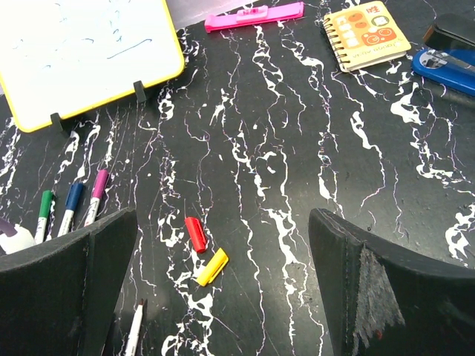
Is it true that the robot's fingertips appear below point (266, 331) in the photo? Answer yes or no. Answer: No.
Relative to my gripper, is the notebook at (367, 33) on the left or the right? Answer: Confirmed: right.
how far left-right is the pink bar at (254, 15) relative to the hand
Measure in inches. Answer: Something like 1.6 in right.
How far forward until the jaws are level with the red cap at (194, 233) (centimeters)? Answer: Approximately 7.9 cm.
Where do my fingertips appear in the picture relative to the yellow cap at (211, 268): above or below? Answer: The fingertips appear above the yellow cap at (211, 268) in the picture.
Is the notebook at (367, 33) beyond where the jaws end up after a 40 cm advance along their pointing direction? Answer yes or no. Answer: no
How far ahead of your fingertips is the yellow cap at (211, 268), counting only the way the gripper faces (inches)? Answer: The yellow cap at (211, 268): 1.6 in.
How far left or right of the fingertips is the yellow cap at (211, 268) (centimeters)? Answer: From here, 1.8 cm left.
